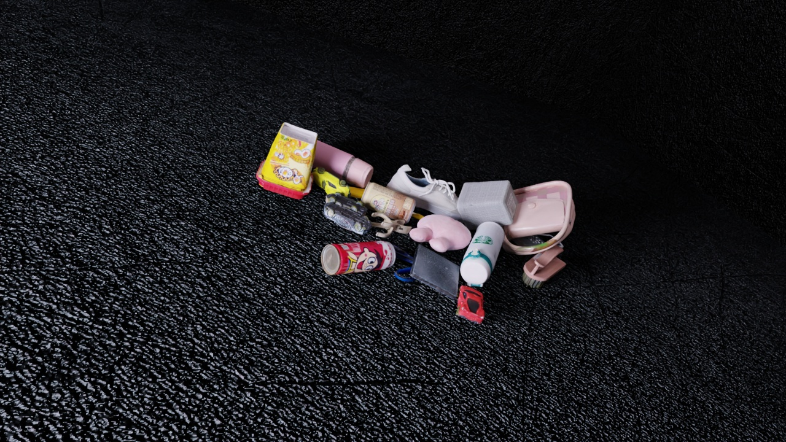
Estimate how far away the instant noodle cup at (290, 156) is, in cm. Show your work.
Edge pixels: (301, 128), (279, 194)
True size ≈ 14.7 cm
Size in the image = √((301 - 279)² + (194 - 128)²) = 70 px
Focal length ≈ 560 px
Depth = focal length · true size / size in the image = 560 · 14.7 / 70 = 117.6 cm
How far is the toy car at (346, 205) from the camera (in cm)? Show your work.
Edge pixels: (325, 196), (367, 211)
True size ≈ 9.4 cm
Size in the image = √((367 - 325)² + (211 - 196)²) = 45 px
Depth = focal length · true size / size in the image = 560 · 9.4 / 45 = 117.0 cm
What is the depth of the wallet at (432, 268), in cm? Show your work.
Edge pixels: (414, 259), (458, 283)
True size ≈ 9.8 cm
Size in the image = √((458 - 414)² + (283 - 259)²) = 50 px
Depth = focal length · true size / size in the image = 560 · 9.8 / 50 = 109.8 cm
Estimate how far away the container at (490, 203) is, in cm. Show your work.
Edge pixels: (457, 203), (517, 203)
True size ≈ 14.2 cm
Size in the image = 517 - 457 = 60 px
Depth = focal length · true size / size in the image = 560 · 14.2 / 60 = 132.5 cm
